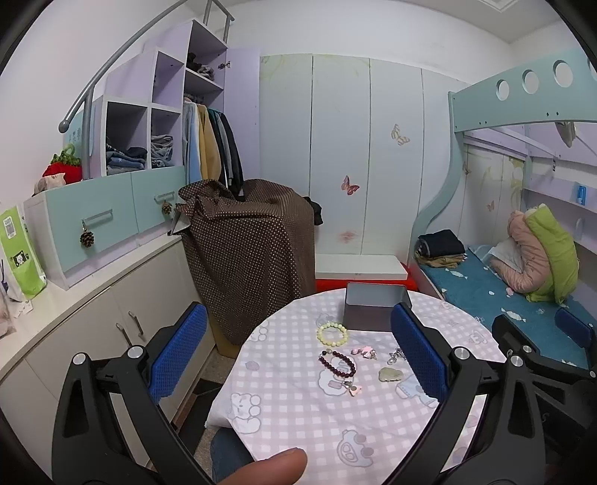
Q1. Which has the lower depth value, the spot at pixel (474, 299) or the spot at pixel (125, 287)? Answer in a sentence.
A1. In this photo, of the spot at pixel (474, 299) and the spot at pixel (125, 287), the one closer to the camera is the spot at pixel (125, 287).

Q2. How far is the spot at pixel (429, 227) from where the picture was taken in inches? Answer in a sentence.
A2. The depth at the spot at pixel (429, 227) is 58.8 in.

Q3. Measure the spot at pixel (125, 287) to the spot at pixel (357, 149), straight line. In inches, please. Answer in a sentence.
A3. In the real scene, the spot at pixel (125, 287) and the spot at pixel (357, 149) are separated by 58.1 in, point to point.

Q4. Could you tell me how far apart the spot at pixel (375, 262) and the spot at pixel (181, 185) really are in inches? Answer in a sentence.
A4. distance from the spot at pixel (375, 262) to the spot at pixel (181, 185) is roughly 50.4 in

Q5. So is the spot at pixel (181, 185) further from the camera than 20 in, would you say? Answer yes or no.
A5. Yes.

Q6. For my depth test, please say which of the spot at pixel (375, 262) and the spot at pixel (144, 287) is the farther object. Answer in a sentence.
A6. Of the spot at pixel (375, 262) and the spot at pixel (144, 287), the more distant from the viewpoint is the spot at pixel (375, 262).

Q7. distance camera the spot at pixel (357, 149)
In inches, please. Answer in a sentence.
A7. The estimated depth of the spot at pixel (357, 149) from the camera is 55.6 in.

